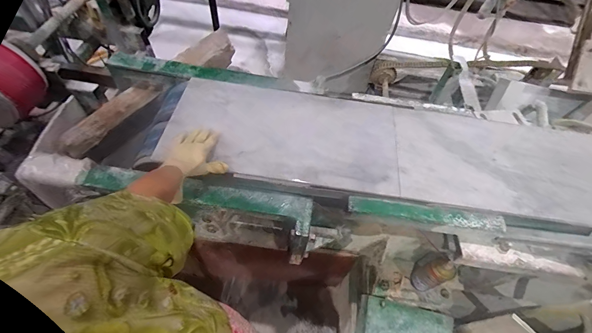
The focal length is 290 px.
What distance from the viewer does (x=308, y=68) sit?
1.43 m

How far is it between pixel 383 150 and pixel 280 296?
74.4 centimetres

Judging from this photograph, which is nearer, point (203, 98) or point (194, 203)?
point (194, 203)

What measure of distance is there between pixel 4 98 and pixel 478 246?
175.8cm

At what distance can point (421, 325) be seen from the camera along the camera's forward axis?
864 mm

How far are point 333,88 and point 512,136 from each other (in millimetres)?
863

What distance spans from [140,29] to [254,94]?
2.092ft

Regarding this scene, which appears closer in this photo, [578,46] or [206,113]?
[206,113]

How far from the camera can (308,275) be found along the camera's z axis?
1165 millimetres

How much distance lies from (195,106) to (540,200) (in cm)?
89.1

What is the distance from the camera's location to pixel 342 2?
4.068ft

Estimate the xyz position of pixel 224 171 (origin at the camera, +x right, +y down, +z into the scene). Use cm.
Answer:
(-16.9, 1.2, 68.6)

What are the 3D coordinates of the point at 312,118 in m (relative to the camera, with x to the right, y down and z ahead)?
(0.046, -0.131, 0.781)

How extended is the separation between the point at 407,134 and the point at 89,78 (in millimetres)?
1270

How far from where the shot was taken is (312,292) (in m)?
1.16

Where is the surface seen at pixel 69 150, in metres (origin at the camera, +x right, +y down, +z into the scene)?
(-0.657, -0.048, 0.840)

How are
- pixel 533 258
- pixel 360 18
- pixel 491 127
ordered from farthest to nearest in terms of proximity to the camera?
pixel 360 18 > pixel 491 127 > pixel 533 258

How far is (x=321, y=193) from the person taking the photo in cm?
69.5

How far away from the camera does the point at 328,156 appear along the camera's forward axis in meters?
0.73

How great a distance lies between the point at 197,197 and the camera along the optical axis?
0.68 meters

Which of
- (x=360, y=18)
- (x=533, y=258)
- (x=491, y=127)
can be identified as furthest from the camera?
(x=360, y=18)

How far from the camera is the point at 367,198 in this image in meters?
0.67

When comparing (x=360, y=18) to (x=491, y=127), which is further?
(x=360, y=18)
